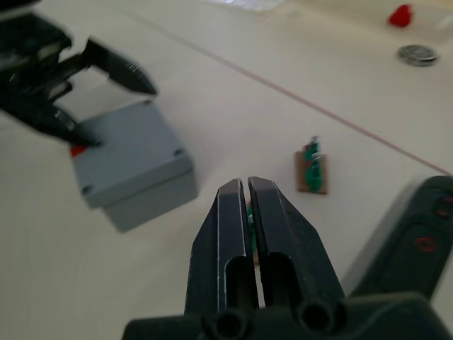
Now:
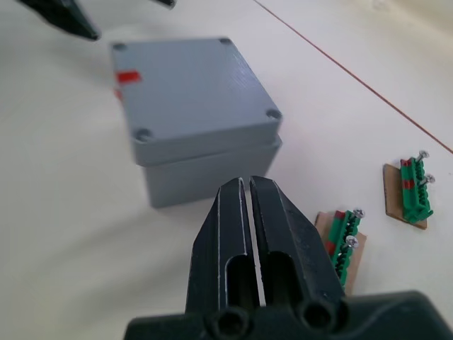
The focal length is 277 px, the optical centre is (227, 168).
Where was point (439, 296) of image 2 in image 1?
[343, 240]
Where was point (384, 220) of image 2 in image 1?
[296, 196]
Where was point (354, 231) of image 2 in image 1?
hidden
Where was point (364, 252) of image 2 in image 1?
hidden
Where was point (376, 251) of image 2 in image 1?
hidden
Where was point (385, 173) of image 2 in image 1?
[295, 159]
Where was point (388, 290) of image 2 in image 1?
hidden
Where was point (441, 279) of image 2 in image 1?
[345, 228]
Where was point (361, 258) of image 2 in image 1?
hidden
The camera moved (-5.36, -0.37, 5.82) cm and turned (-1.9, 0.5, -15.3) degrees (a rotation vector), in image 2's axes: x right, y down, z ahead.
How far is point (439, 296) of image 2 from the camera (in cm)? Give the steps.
Match in image 1: (343, 240)
Lens distortion: too large to triangulate
Estimated depth ≈ 16.1 cm
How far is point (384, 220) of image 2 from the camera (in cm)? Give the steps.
Match in image 1: (296, 196)
Lens distortion: small
Without the rotation = (296, 196) rotated by (1.9, -0.5, 15.3) degrees = (285, 204)
Parallax in x = 285 - 384 = -99 px
Pixels from centre = 285 - 227 = 58 px
Depth = (focal length × move right - pixels from centre × move ahead) / parallax = (277 × (-5.36) - 58 × 5.82) / (-99) = (-1484.72 - 337.56) / (-99) = -1822.28 / (-99) = 18.4 cm
